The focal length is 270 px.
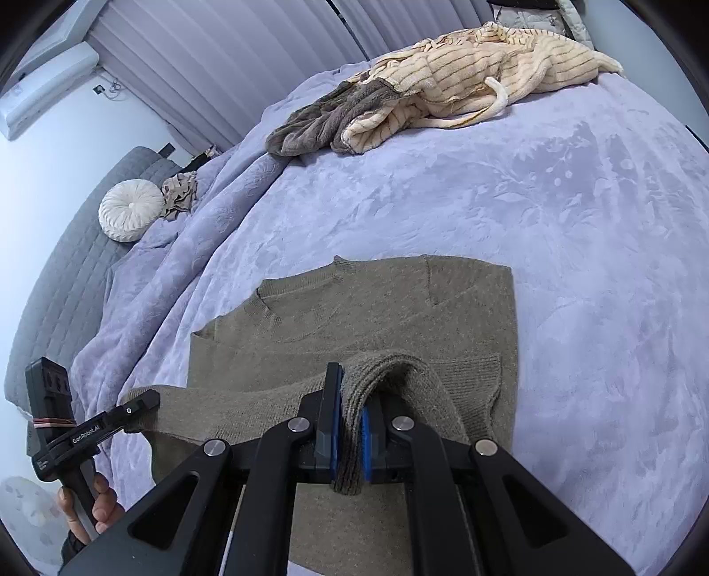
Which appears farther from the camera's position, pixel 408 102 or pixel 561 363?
pixel 408 102

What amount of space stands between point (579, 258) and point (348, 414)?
0.233 m

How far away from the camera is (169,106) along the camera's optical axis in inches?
50.72

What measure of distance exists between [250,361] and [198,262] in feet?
1.124

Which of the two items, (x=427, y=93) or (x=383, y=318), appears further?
(x=427, y=93)

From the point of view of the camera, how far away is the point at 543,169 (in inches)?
8.68

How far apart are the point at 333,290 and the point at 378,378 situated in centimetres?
21.1

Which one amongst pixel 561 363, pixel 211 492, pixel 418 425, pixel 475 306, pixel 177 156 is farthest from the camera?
pixel 177 156

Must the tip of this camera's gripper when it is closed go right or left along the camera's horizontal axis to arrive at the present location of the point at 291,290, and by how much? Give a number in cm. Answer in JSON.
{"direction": "left", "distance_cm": 7.1}

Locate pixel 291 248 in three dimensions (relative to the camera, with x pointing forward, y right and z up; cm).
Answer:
(38.5, -8.1, 8.0)

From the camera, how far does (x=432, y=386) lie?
108 millimetres

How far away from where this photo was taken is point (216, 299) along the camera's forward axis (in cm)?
43.8

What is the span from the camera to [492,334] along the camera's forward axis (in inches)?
7.24

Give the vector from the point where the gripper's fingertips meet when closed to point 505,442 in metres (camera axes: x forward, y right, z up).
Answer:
(0.014, 0.105, -0.057)

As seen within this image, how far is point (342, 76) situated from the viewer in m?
0.826

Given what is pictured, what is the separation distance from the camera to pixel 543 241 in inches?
7.77

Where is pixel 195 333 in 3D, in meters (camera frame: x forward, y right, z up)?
(0.411, -0.257, -0.051)

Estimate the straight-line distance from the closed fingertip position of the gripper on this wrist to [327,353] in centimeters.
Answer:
13.0

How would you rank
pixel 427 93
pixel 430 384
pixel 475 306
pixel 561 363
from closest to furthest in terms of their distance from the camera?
1. pixel 430 384
2. pixel 561 363
3. pixel 475 306
4. pixel 427 93

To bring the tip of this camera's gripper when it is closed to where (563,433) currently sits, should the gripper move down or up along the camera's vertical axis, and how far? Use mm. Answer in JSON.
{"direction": "down", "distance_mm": 53}

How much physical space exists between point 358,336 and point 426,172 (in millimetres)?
211

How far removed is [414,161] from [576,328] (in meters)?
0.273

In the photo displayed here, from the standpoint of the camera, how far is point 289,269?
1.201 feet

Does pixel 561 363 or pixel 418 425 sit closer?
pixel 418 425

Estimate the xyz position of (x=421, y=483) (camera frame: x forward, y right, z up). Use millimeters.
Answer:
(54, 18, -43)

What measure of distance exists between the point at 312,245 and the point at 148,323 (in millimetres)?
444

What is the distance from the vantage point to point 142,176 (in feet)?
3.599
